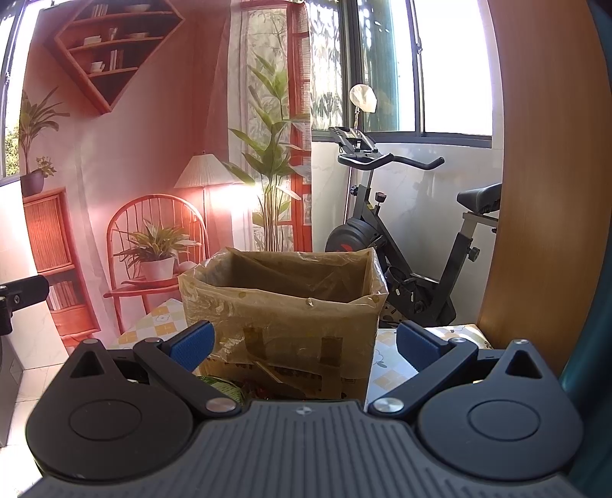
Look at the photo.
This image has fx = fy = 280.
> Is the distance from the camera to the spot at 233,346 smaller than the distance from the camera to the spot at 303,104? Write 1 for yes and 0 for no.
1
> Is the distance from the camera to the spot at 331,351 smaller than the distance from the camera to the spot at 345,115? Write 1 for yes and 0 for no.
1
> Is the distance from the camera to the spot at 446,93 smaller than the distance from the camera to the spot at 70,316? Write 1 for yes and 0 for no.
0
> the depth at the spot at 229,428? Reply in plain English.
I'd say 48 mm.
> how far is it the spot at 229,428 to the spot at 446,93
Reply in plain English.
I get 1729 mm.
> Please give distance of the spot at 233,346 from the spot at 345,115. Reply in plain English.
1868 mm
